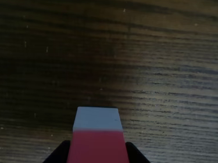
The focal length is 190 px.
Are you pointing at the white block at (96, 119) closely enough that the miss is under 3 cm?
yep
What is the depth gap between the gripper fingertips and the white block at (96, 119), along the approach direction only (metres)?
approx. 0.013 m
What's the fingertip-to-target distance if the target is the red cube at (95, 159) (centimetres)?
approx. 2.8 cm
